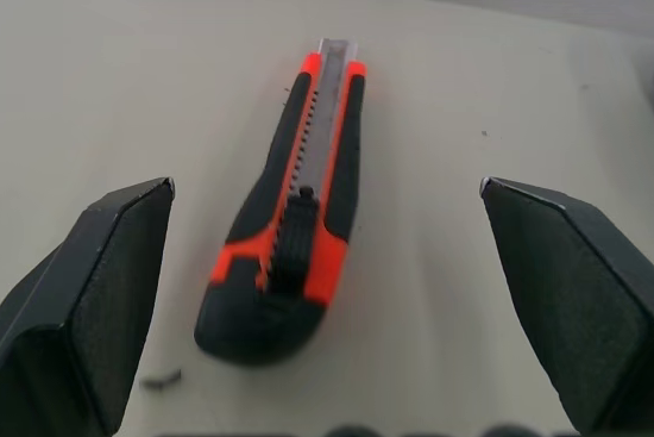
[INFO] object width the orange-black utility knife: 3.7cm.
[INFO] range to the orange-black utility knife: 13.8cm.
